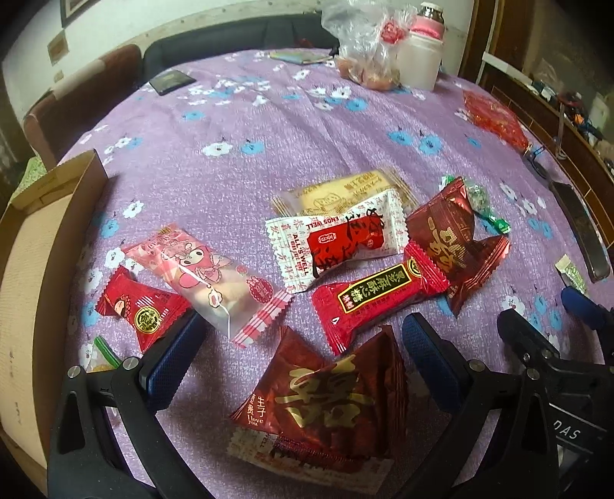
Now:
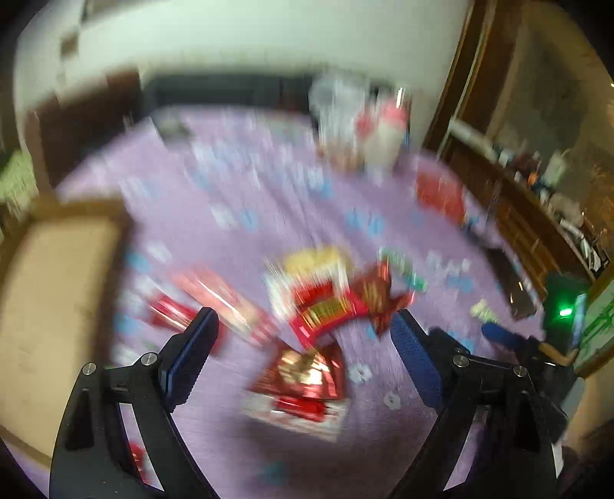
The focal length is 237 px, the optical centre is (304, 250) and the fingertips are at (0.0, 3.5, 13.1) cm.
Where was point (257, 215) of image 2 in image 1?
[263, 143]
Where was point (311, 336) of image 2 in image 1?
[345, 325]
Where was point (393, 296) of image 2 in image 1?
[479, 240]
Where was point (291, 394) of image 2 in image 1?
[304, 441]
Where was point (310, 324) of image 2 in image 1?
[345, 307]
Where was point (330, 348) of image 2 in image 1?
[379, 349]
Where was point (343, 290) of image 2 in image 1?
[398, 237]
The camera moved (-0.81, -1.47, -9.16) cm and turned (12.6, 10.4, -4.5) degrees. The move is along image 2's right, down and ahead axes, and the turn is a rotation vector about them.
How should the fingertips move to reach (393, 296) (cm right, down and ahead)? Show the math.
Match in image 1: (479, 240)
Lens distortion: too large to triangulate
Depth ≈ 20.2 cm
Right of the camera ≈ 8.2 cm
Down from the camera ≈ 4.2 cm
From the fingertips = (right, down, depth) - fingertips = (8.2, 4.2, 20.2) - (0.0, 3.5, 13.1) = (8.2, 0.7, 7.1) cm
If I closed now, would that point be between the fingertips? no
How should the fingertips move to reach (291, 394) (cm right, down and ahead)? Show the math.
Match in image 1: (304, 441)
Lens distortion: too large to triangulate
Depth ≈ 14.3 cm
Right of the camera ≈ -0.9 cm
Down from the camera ≈ 10.0 cm
From the fingertips = (right, down, depth) - fingertips = (-0.9, 10.0, 14.3) - (0.0, 3.5, 13.1) = (-0.9, 6.5, 1.2) cm
If I closed now, would that point be between the fingertips? no
